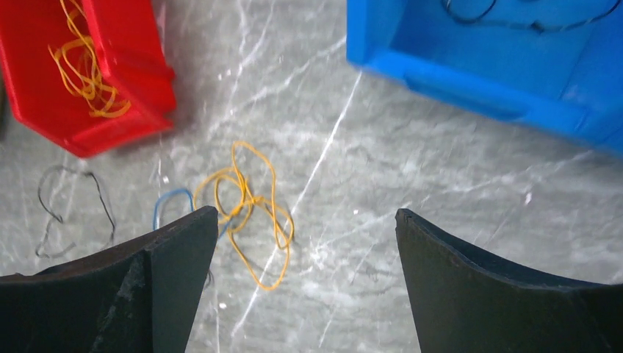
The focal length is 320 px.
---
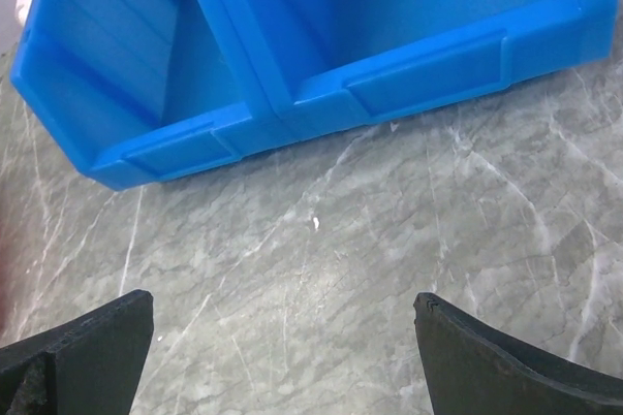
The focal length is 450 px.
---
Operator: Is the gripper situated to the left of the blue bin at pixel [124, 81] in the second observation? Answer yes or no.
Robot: No.
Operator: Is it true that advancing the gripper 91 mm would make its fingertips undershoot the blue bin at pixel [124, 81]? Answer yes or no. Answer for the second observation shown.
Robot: Yes.
